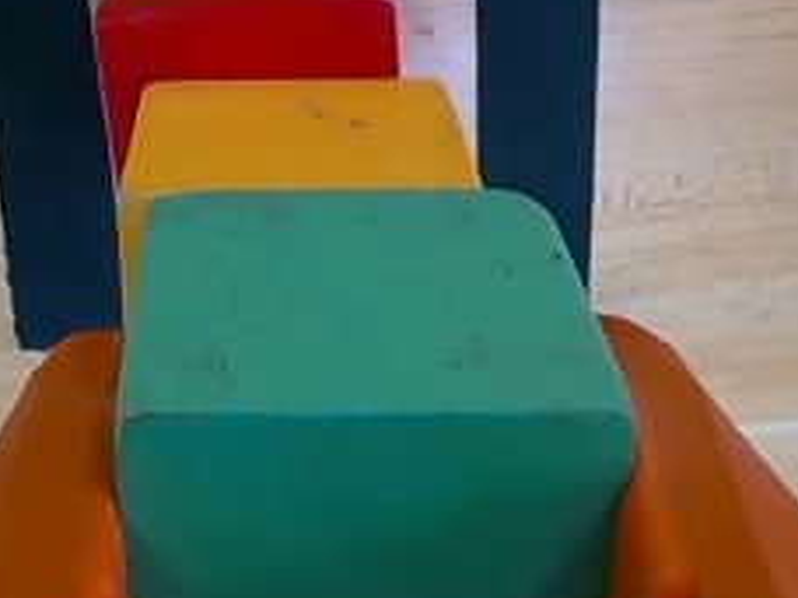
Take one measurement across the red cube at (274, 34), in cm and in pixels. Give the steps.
Physical size: about 3.9 cm
Opposite edges: (101, 67), (393, 12)
Size in the image = sqrt((393 - 101)^2 + (67 - 12)^2) = 297 px
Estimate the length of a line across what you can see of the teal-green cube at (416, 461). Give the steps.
Physical size: about 4.0 cm
Opposite edges: (117, 465), (631, 459)
Size in the image = sqrt((631 - 117)^2 + (465 - 459)^2) = 514 px
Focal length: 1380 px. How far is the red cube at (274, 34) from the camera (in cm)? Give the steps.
Depth = focal length * physical size / size in the image = 1380 * 3.9 / 297 = 18.1 cm
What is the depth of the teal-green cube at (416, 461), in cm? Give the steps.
Depth = focal length * physical size / size in the image = 1380 * 4.0 / 514 = 10.7 cm
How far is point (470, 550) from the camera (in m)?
0.11
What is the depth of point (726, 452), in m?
0.11
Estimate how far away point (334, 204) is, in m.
0.14
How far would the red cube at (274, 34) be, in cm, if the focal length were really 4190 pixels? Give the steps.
Depth = focal length * physical size / size in the image = 4190 * 3.9 / 297 = 55.0 cm
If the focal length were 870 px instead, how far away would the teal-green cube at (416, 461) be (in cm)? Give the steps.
Depth = focal length * physical size / size in the image = 870 * 4.0 / 514 = 6.8 cm
